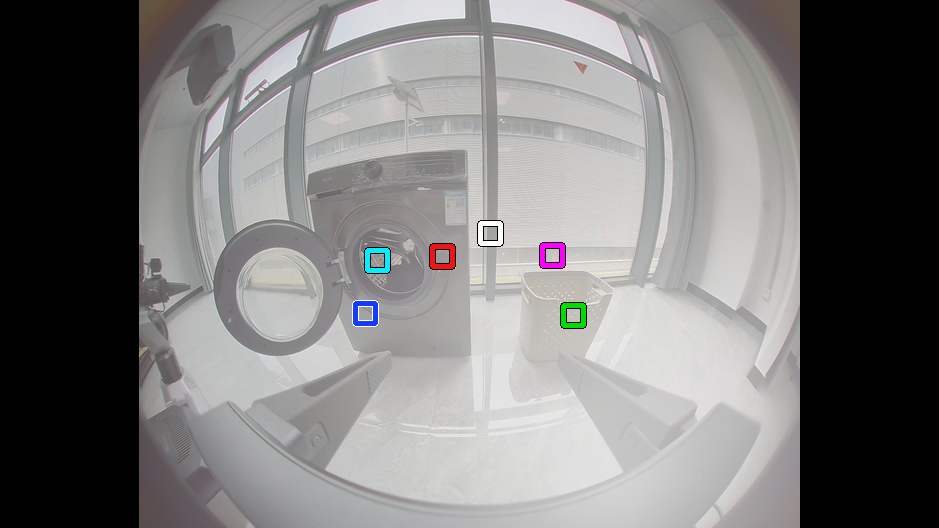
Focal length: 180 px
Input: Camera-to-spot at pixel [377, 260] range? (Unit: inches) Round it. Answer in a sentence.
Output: The z-distance from the camera to the spot at pixel [377, 260] is 25 in.
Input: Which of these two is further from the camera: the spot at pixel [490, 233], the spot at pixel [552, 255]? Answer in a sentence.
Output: Of the spot at pixel [490, 233] and the spot at pixel [552, 255], the one farther from the camera is the spot at pixel [552, 255].
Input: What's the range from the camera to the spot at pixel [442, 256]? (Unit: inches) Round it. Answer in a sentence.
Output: Looking through the camera, the spot at pixel [442, 256] is about 23 in away.
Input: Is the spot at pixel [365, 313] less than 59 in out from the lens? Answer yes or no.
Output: Yes
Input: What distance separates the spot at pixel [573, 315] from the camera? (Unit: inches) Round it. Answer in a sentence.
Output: The range from the camera to the spot at pixel [573, 315] is 24 in.
